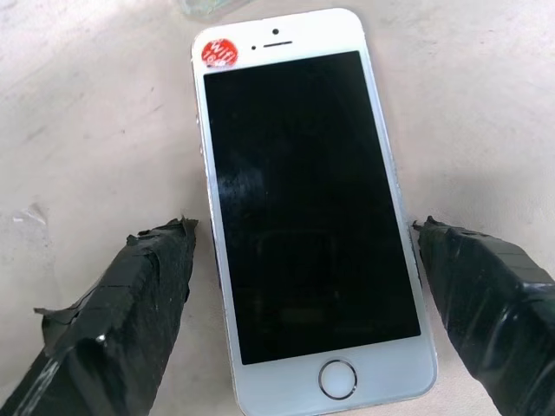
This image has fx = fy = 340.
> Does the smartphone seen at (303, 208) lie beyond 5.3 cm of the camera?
yes
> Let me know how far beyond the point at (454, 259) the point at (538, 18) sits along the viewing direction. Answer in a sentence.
The point at (538, 18) sits 4.0 cm further back.
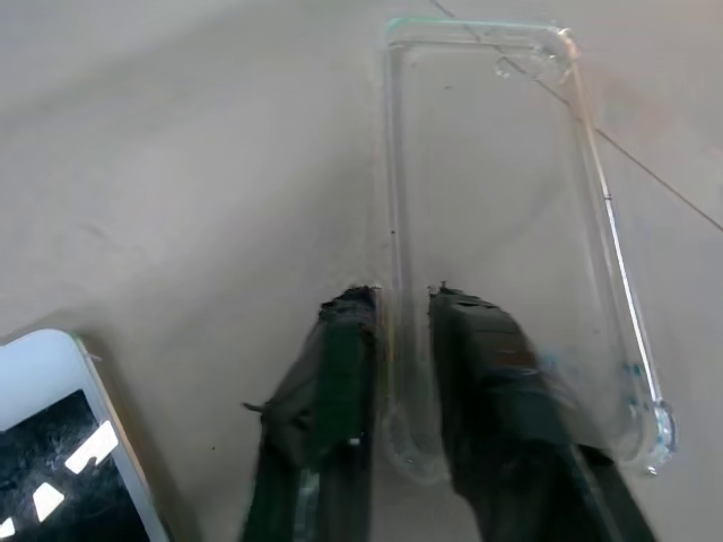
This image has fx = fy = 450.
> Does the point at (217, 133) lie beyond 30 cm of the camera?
no
